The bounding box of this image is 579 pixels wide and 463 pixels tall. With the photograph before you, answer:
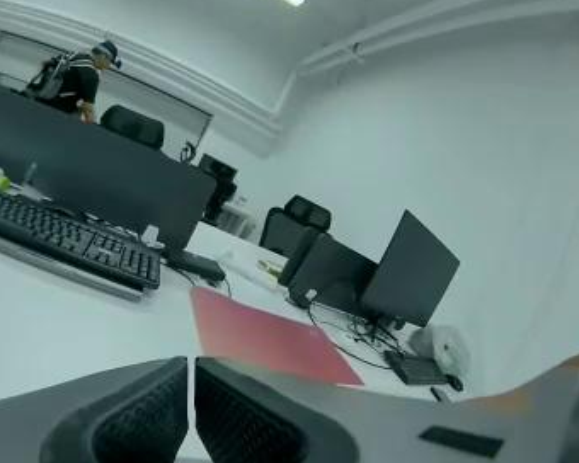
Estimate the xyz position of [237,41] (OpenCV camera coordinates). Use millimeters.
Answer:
(-513, -2554, 2984)

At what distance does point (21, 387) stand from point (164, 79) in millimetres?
3776

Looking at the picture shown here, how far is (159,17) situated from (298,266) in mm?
3595

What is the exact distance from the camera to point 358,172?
7.907 ft

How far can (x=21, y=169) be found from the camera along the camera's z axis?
0.414 meters

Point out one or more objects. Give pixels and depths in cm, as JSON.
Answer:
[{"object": "black keyboard", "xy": [53, 244], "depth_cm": 30.5}, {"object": "mat", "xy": [263, 341], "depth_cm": 54.3}]

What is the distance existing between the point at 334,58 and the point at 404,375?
315.5 centimetres

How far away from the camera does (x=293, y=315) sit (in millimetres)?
794

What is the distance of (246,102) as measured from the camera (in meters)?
3.074

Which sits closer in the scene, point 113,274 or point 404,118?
point 113,274

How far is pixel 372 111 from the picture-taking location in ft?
8.312

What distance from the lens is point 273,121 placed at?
138.70 inches

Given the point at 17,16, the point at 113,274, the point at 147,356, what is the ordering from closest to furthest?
the point at 147,356, the point at 113,274, the point at 17,16

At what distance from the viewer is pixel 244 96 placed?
2.952m

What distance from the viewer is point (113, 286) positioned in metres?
0.356

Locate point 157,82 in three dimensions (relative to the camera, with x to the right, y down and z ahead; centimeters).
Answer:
(-168.6, -213.9, 294.8)

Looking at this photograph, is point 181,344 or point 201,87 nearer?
point 181,344

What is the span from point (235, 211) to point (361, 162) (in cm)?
176.9
